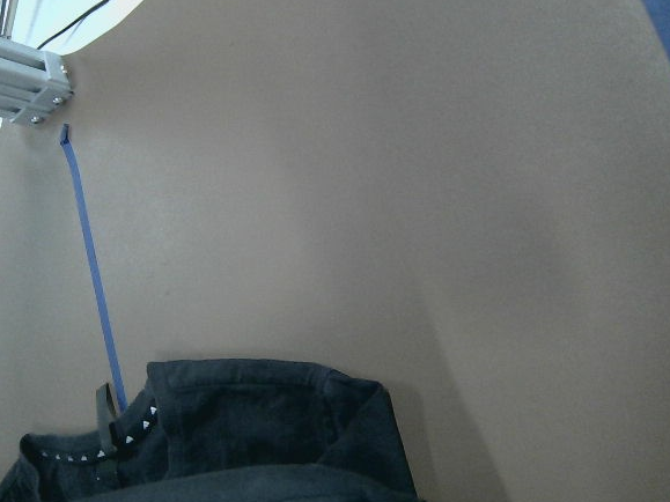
Please tell me whether the point at [425, 443] or the point at [664, 471] is farther from the camera.
Answer: The point at [425, 443]
Please tell me whether the point at [381, 327] or the point at [235, 384] is farther from the camera.
Answer: The point at [235, 384]
Please tell me whether the point at [413, 146] or the point at [287, 258] is farther from the camera.
Answer: The point at [287, 258]
Tell me how far into the scene the point at [292, 214] sits, measured from the camera.
Answer: Approx. 13 inches
Checking: how far is the point at [425, 443] from the point at [287, 258]?
Answer: Approx. 5 inches
What's the spatial distance between the point at [235, 384] and the point at [381, 327]?
Answer: Approx. 4 inches
